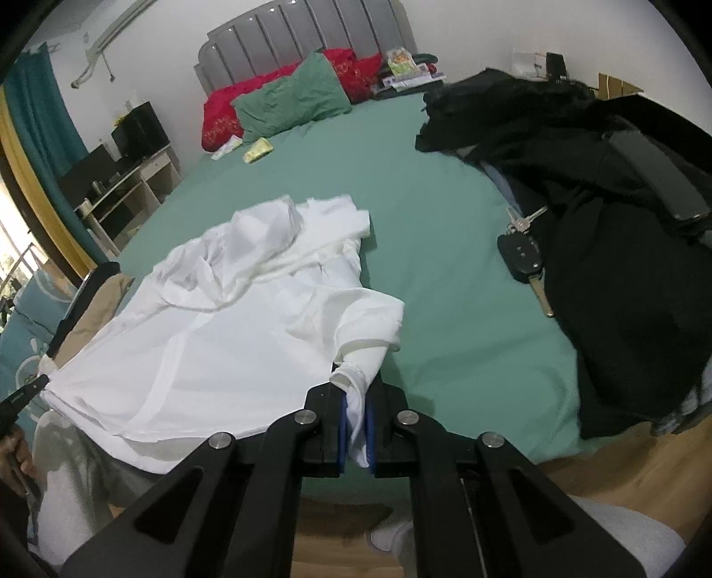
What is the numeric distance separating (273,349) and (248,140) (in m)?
1.333

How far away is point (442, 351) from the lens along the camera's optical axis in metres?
0.210

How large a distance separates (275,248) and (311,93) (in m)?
1.019

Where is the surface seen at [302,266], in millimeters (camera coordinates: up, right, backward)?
(28, -56, -282)

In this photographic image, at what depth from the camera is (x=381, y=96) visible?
1008mm

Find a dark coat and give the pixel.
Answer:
(614, 249)

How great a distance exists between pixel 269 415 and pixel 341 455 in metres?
0.135

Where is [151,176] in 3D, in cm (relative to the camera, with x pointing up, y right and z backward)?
(84.9, -147.9, -143.9)

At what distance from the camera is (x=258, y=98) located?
105.4cm

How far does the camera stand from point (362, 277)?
11.56 inches

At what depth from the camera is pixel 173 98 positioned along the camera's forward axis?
1310mm

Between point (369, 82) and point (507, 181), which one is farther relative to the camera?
point (369, 82)

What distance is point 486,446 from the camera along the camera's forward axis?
0.201ft

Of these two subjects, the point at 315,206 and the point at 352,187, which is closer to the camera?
the point at 315,206

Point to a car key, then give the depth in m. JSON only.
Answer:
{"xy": [523, 258], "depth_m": 0.227}

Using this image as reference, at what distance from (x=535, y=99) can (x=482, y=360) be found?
357 millimetres

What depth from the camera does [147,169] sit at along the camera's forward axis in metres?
1.373

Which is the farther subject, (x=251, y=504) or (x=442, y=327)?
(x=442, y=327)

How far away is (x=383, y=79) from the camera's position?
1047 millimetres
